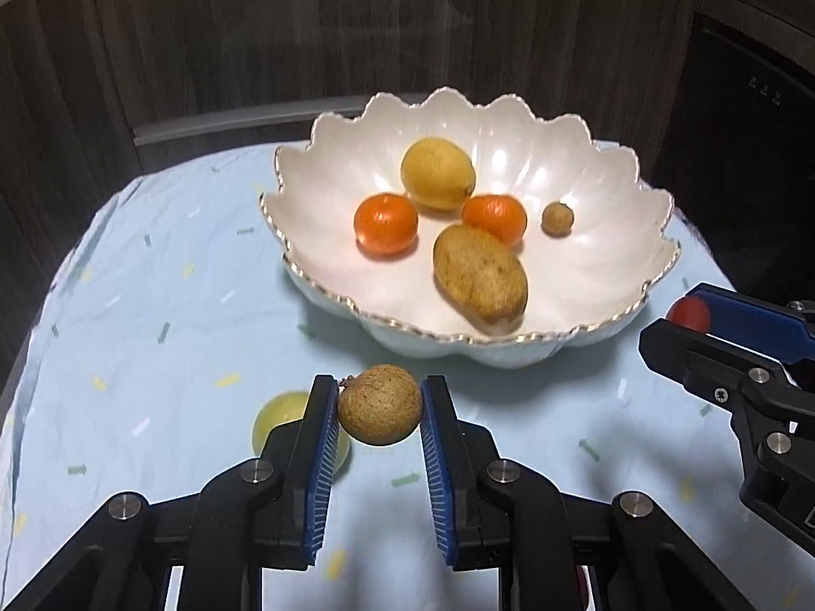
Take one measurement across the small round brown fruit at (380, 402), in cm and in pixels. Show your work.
Actual size: about 2.2 cm
Edges: (380, 364), (380, 446)
Size in the image = 446 - 364 = 82 px
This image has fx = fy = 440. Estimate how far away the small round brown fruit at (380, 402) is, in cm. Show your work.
Depth = focal length * actual size / size in the image = 440 * 2.2 / 82 = 11.8 cm
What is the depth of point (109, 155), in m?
0.678
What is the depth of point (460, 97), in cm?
38.0
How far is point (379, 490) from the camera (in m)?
0.202
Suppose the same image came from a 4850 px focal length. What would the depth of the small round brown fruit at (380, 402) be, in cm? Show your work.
Depth = focal length * actual size / size in the image = 4850 * 2.2 / 82 = 130.1 cm
